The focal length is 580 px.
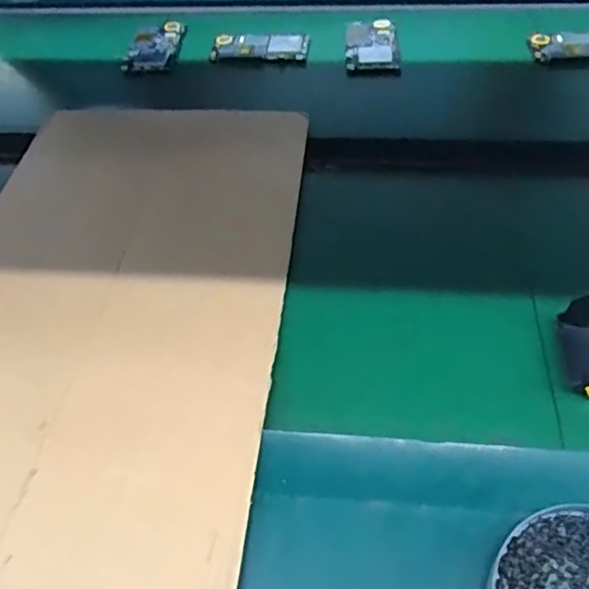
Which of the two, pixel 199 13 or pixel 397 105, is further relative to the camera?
pixel 199 13

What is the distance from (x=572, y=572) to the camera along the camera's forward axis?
321mm

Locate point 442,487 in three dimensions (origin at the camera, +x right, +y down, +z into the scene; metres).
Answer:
(0.093, 0.121, 0.363)

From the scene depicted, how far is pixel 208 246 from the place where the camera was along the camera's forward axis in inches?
23.81

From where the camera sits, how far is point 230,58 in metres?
0.72

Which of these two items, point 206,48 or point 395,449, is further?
point 206,48

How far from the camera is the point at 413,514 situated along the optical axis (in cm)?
35.6

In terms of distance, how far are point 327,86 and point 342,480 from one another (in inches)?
20.19

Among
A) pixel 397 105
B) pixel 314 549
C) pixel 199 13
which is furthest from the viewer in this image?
pixel 199 13

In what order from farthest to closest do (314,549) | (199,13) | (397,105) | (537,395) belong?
(199,13)
(397,105)
(537,395)
(314,549)

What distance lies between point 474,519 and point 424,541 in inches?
1.32

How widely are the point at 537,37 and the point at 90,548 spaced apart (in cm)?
72.4

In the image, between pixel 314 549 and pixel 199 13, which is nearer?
pixel 314 549

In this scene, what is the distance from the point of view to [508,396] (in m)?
0.42

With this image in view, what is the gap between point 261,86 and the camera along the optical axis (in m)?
0.73

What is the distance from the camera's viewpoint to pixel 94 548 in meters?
0.35

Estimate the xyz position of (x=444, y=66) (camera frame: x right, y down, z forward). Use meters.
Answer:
(0.181, -0.277, 0.699)

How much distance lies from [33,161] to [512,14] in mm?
622

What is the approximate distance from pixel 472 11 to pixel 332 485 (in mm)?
668

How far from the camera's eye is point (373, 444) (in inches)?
14.90

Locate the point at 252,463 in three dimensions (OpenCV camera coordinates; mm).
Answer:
(-27, 111, 378)

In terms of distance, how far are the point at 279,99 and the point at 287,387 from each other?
1.431 feet

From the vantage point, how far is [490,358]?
43.9 centimetres
